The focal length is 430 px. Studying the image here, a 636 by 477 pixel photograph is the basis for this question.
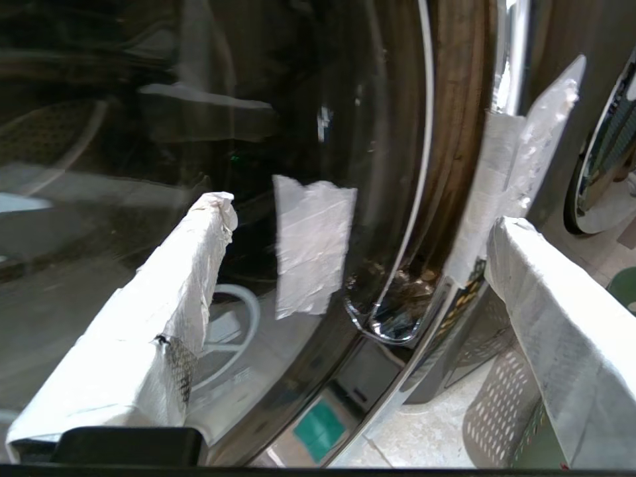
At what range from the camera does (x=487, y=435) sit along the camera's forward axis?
2.099 feet

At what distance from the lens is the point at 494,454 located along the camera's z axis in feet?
1.976

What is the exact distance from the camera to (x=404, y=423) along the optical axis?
2.344ft

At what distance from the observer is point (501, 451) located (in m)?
0.589
